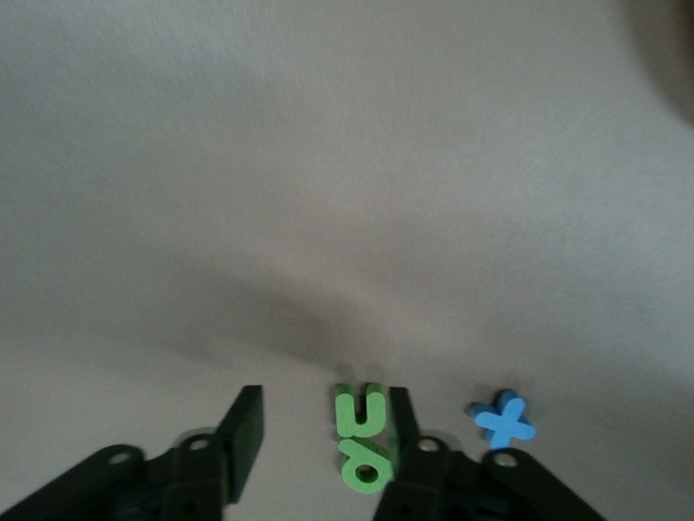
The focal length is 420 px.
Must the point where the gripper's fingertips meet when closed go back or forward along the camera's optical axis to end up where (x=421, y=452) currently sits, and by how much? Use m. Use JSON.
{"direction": "back", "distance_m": 0.051}

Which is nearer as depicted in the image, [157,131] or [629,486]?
[157,131]

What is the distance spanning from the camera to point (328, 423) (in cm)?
20.6

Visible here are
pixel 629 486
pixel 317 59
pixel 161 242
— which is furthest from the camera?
pixel 629 486

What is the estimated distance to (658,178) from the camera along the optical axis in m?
0.17

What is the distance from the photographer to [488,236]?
0.593 feet

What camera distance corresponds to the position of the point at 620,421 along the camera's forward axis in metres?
0.20

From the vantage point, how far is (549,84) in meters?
0.16

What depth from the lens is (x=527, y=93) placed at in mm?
165

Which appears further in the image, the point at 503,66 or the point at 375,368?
the point at 375,368

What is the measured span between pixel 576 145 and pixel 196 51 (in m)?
0.16

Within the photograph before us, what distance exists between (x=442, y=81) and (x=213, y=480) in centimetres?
15.5

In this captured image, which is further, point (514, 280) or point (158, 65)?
point (514, 280)

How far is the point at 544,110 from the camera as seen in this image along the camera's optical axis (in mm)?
167

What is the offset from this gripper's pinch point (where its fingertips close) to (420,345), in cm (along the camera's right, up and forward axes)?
(4.3, 2.5, 3.0)

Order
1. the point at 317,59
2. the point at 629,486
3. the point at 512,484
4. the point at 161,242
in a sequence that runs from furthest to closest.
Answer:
the point at 629,486 → the point at 161,242 → the point at 317,59 → the point at 512,484

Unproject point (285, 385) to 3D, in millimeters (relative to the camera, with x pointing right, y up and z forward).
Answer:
(-31, -58, 201)

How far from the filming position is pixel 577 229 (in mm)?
179

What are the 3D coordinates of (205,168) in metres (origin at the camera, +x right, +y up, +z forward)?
(-0.060, 0.040, 0.174)

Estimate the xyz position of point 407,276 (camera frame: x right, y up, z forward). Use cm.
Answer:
(2.5, -0.5, 18.6)

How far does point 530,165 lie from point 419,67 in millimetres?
60

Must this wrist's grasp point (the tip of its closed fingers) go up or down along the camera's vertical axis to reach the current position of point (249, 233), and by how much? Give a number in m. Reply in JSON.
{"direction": "up", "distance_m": 0.076}

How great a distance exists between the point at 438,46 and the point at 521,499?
153 mm

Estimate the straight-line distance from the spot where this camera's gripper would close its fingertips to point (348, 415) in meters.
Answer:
0.04

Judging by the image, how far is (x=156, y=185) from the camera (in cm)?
17.6

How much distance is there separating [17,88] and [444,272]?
0.19m

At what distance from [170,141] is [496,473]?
16.5cm
